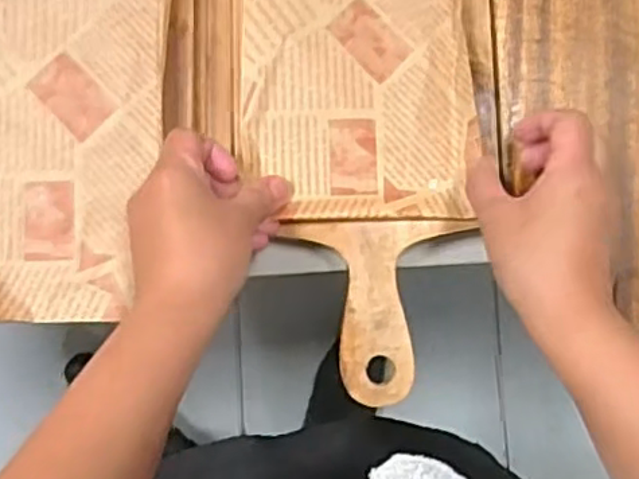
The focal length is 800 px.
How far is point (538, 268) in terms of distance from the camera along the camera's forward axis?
1.321ft

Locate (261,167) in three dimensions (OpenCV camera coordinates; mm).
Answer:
(-36, -45, 492)

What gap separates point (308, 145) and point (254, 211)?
0.214 feet

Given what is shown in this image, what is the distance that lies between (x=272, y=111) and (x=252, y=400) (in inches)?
34.74

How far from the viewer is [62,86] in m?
0.50

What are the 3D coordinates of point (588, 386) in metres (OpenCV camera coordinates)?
(0.127, 0.069, 0.376)

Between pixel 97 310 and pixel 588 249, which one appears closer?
pixel 588 249

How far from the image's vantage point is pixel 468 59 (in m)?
0.50

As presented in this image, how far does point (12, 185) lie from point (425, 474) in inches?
11.77

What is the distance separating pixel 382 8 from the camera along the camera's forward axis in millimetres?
506

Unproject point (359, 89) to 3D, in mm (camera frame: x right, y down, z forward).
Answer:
(26, -96, 499)

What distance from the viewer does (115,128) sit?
1.630ft

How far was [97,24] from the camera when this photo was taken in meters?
0.51

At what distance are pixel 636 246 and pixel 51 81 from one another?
0.39 m

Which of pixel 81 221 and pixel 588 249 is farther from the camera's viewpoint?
pixel 81 221

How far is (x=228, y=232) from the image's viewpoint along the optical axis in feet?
1.38

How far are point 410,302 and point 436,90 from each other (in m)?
0.81

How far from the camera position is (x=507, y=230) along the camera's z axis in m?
0.41

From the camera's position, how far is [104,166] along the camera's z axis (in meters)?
0.50

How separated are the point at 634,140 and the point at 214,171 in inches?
10.63
